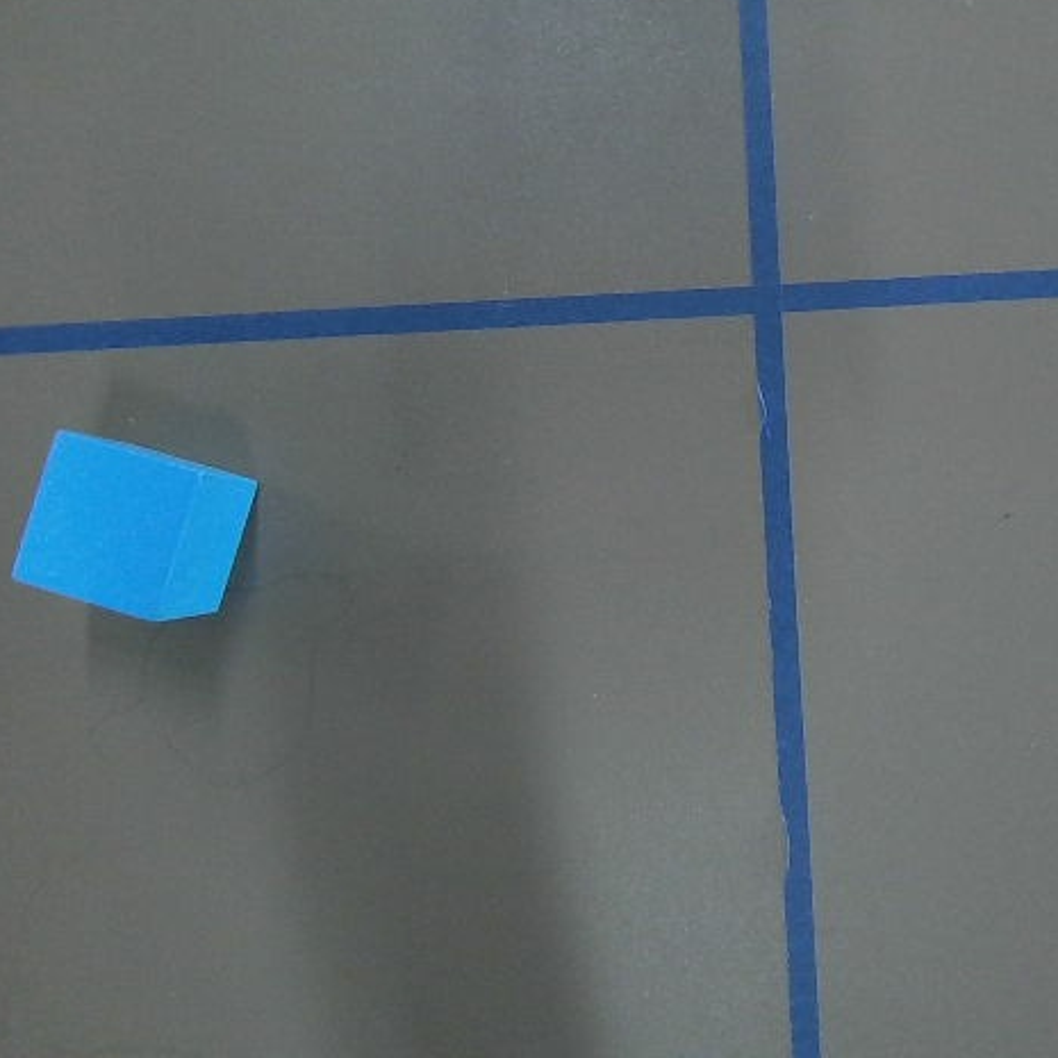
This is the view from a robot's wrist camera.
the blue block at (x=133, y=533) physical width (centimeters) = 6.3
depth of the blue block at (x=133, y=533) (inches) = 12.9
